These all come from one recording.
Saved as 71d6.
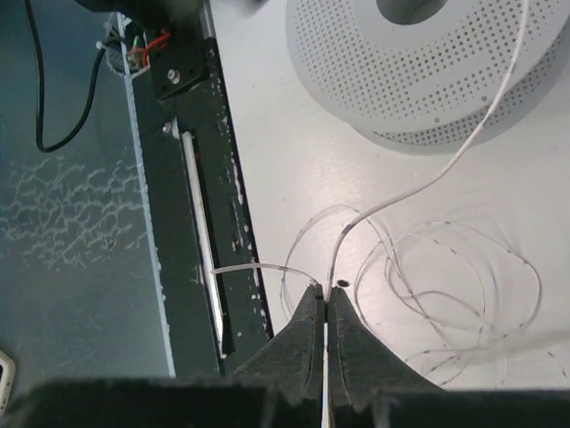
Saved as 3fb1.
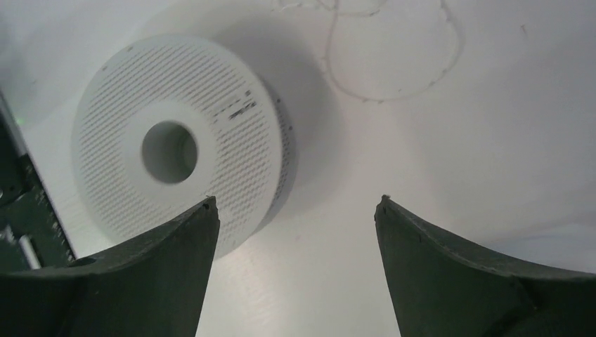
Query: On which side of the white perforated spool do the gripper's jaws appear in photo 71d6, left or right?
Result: Left.
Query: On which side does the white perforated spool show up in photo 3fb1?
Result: Left.
